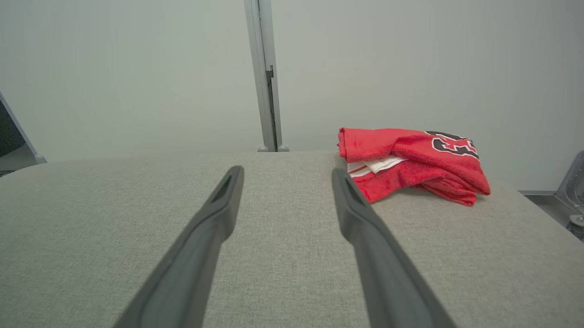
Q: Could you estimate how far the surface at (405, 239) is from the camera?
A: 253 millimetres
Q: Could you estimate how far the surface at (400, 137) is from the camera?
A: 309 millimetres
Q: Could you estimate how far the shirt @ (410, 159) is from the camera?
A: 307 millimetres
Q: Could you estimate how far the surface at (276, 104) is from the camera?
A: 719 millimetres
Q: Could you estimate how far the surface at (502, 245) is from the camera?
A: 240 millimetres
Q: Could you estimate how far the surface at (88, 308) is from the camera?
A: 202 millimetres
